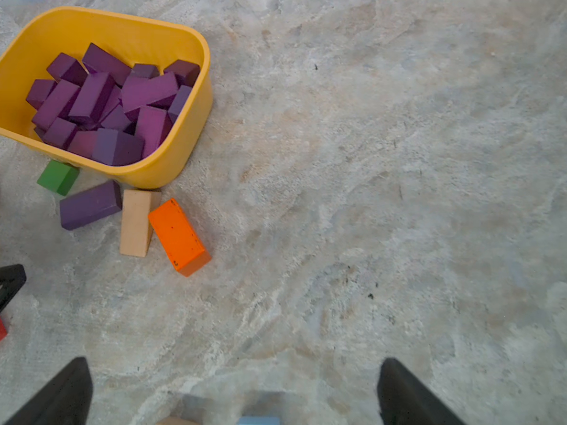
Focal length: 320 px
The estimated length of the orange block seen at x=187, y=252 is 0.07 metres.
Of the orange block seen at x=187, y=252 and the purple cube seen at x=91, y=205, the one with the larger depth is the purple cube.
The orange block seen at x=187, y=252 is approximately 0.03 metres in width.
